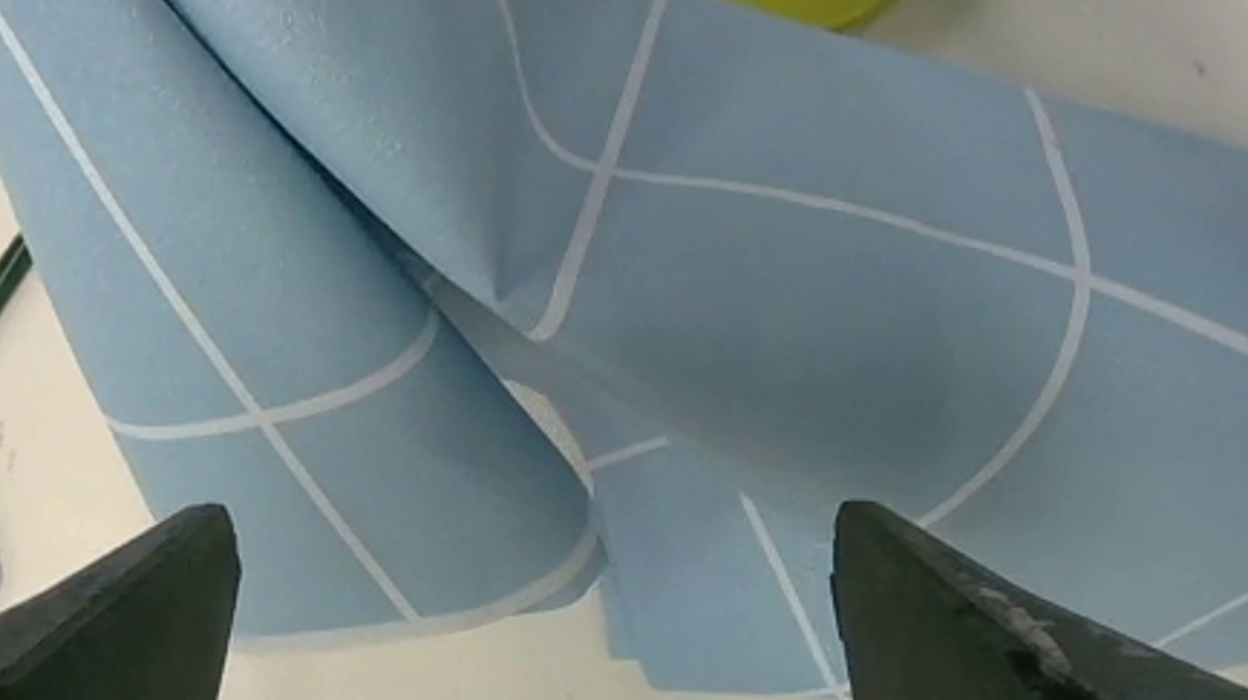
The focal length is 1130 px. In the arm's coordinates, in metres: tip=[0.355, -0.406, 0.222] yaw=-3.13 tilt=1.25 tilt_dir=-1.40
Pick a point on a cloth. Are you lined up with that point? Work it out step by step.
Cloth: pixel (364, 154)
Going straight down, the gripper lands at: (827, 659)
Offset right in the image ≈ -0.014 m
Offset up in the image ≈ 0.050 m
Image right, in the arm's axes = (cos(yaw), sin(yaw)) = (cos(-3.13), sin(-3.13)) = (-1.000, -0.012)
Image up, in the arm's axes = (-sin(yaw), cos(yaw)) = (0.012, -1.000)
Move = offset right · image right + offset up · image up = -0.014 · (-1.000, -0.012) + 0.050 · (0.012, -1.000) = (0.015, -0.050) m
New position = tip + move = (0.355, -0.406) + (0.015, -0.050) = (0.370, -0.456) m
Length of the move = √(0.015² + (-0.050)²) = 0.052 m
Lined up (within 0.02 m)? 0.052 ≥ 0.02, so no
